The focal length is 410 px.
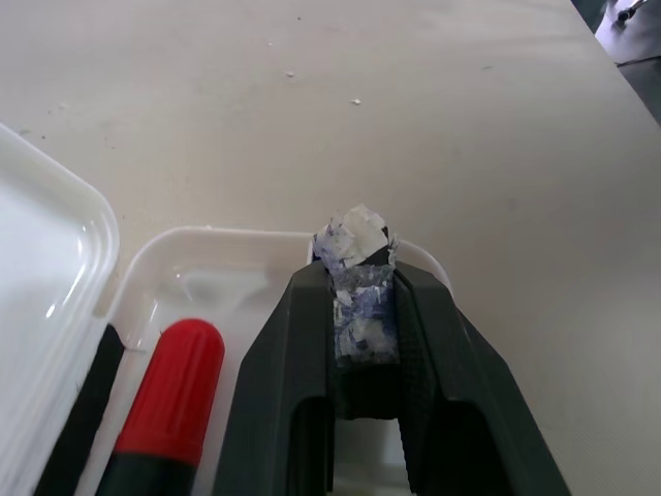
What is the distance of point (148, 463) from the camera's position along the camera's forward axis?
0.09 meters

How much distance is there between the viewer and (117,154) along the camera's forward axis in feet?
0.59

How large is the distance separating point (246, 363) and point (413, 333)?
0.092 feet

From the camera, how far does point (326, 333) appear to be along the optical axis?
0.07 meters

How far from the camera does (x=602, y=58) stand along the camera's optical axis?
0.26m

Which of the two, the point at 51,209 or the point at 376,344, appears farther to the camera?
the point at 51,209

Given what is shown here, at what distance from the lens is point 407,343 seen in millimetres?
72

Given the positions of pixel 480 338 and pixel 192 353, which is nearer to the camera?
pixel 480 338

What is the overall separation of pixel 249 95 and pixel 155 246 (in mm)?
118

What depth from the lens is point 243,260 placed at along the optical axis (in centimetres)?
13.4

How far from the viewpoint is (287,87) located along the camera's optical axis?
21.9 cm

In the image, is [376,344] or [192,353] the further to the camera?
[192,353]

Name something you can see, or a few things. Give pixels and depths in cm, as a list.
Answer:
- red cap (170, 383): 10.1 cm

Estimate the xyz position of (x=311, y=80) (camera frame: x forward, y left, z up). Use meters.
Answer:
(0.224, 0.010, 0.094)

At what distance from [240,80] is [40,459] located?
19.3cm

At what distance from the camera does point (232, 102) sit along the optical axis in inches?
8.25

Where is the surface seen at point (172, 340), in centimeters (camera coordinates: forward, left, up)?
(10.7, 4.1, -2.4)
